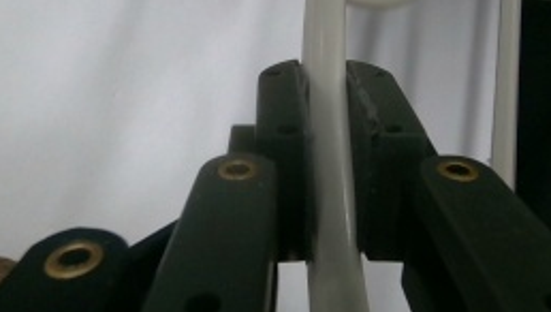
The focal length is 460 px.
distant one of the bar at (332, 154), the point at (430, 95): point at (430, 95)
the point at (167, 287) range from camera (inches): 2.3
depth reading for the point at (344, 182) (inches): 3.7
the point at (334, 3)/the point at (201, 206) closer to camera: point at (201, 206)
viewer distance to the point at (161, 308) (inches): 2.1
